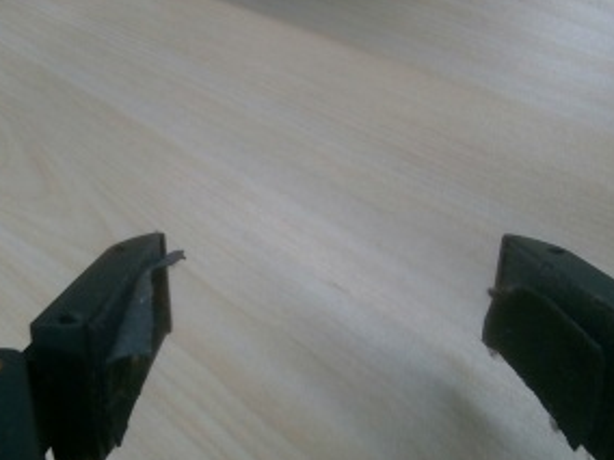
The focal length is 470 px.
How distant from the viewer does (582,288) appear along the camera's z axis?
74 mm

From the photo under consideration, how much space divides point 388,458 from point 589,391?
6.6 cm

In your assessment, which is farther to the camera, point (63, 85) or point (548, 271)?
point (63, 85)

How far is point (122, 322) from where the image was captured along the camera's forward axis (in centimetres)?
7.3

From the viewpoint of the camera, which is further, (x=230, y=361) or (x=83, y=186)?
(x=83, y=186)

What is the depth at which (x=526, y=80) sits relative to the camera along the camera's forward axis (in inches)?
7.02

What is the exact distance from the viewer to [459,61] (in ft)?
0.616

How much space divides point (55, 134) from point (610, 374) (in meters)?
0.210

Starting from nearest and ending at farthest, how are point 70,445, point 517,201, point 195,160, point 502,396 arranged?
1. point 70,445
2. point 502,396
3. point 517,201
4. point 195,160

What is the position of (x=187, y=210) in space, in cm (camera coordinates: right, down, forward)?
(-4.4, -0.7, 16.9)

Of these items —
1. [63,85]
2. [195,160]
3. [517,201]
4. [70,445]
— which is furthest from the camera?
[63,85]

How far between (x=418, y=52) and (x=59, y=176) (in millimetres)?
155

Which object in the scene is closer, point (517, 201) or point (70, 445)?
point (70, 445)

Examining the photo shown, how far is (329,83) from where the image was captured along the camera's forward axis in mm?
191

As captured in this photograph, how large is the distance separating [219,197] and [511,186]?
10.0 centimetres

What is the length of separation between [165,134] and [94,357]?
0.141 metres

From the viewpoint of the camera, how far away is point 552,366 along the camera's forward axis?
0.079m

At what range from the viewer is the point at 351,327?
0.141 meters

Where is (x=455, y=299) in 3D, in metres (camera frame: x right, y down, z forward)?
(0.044, 0.020, 0.141)

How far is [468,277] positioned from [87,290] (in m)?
0.110

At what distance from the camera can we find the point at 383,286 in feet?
0.478

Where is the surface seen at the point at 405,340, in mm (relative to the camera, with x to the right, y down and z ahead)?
(28, 32, 137)

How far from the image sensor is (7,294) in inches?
6.36
